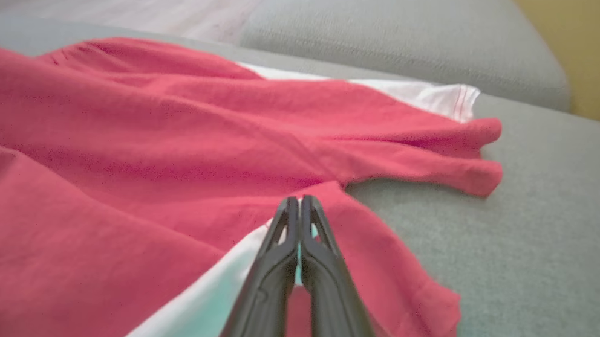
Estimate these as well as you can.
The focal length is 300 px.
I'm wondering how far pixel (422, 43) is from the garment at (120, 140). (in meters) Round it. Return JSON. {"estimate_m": 0.46}
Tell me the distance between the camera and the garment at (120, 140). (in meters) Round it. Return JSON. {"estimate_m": 0.15}
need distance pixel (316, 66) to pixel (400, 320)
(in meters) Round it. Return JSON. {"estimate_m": 0.27}
